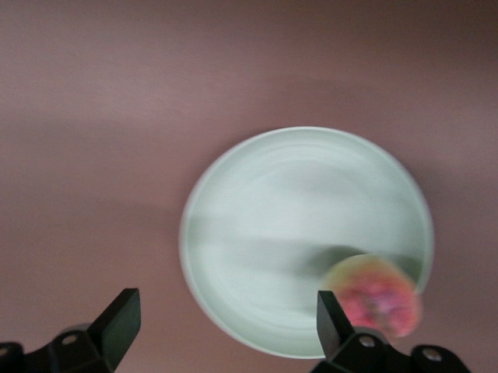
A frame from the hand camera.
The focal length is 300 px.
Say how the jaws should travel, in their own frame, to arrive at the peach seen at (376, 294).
Right: 11.2 cm, down: 3.6 cm, forward: 7.3 cm
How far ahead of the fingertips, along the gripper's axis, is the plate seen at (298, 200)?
Roughly 13.4 cm
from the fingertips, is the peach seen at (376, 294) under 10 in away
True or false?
True
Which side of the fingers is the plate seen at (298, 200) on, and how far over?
Right: 5.8 cm
